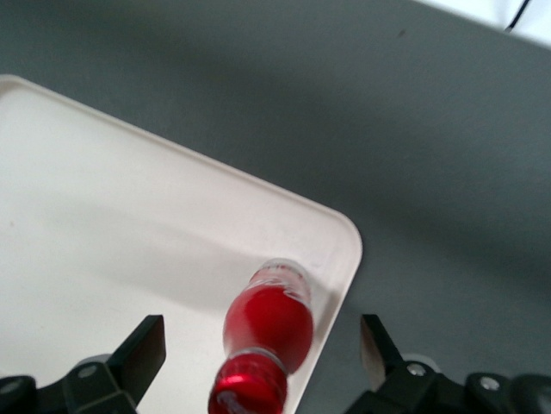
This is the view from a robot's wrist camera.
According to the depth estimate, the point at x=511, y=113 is 29.2 cm from the camera.
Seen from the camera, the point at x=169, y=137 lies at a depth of 30.0 cm.
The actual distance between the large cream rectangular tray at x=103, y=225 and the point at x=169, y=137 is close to 9.9 cm.
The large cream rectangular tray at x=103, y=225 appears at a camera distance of 29.9 cm.
